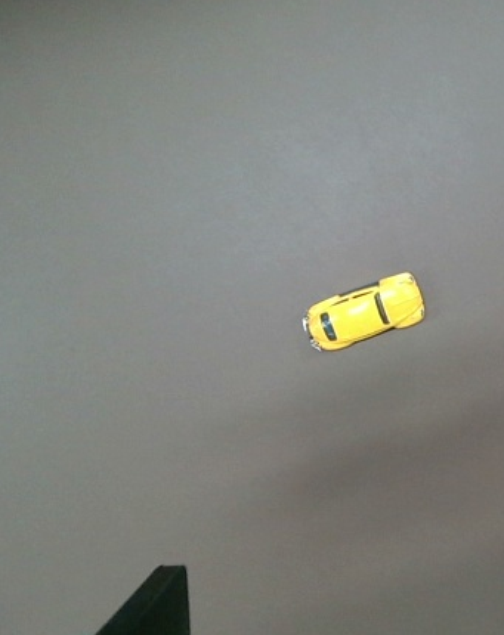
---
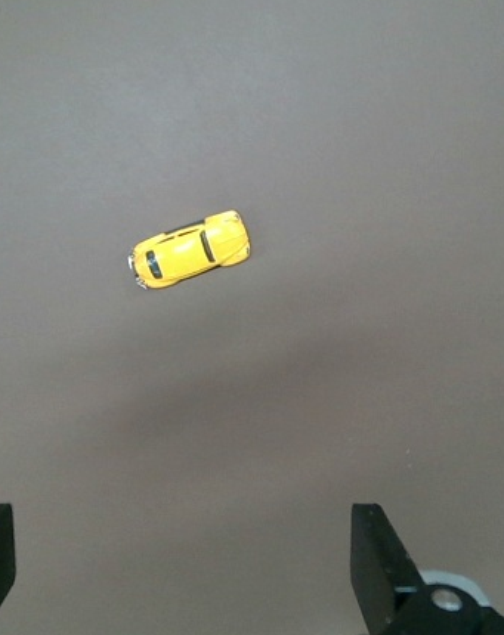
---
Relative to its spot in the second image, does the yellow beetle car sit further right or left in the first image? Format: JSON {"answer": "right"}
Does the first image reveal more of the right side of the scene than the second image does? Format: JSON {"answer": "no"}
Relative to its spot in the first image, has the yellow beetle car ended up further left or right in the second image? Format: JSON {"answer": "left"}
